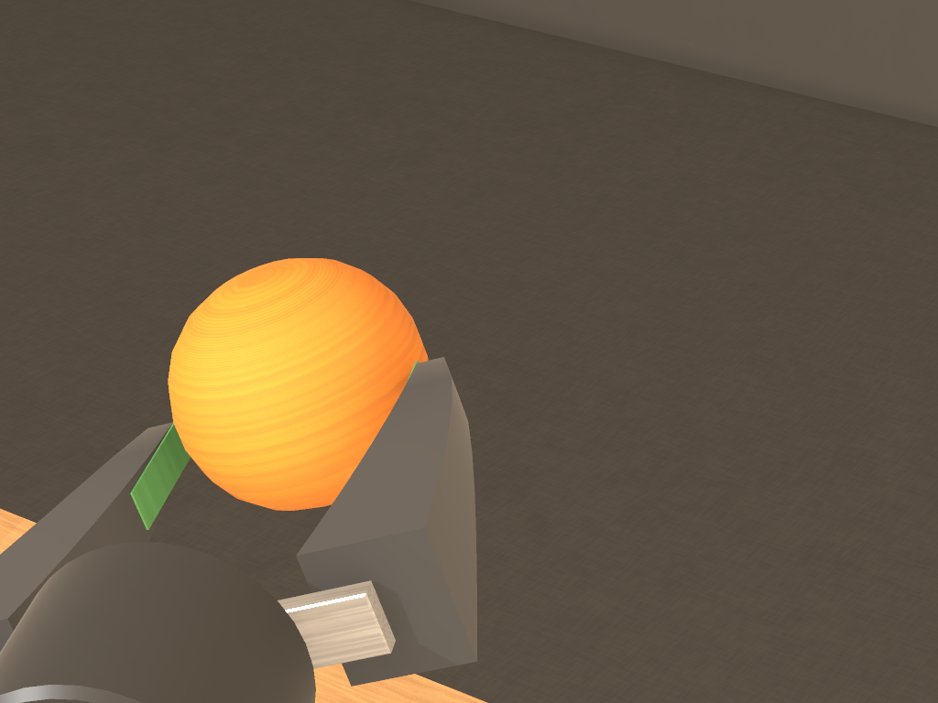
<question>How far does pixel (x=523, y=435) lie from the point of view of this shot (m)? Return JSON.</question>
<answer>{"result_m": 3.00}</answer>
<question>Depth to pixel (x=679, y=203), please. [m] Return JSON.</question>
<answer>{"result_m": 3.71}</answer>
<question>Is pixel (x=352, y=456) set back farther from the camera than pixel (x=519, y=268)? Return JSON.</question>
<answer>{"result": false}</answer>
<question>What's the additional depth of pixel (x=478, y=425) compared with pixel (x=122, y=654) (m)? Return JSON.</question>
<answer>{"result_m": 2.56}</answer>
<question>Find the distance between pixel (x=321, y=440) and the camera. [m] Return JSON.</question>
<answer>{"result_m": 0.59}</answer>
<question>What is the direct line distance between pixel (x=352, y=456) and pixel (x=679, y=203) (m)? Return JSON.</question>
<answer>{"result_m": 3.15}</answer>
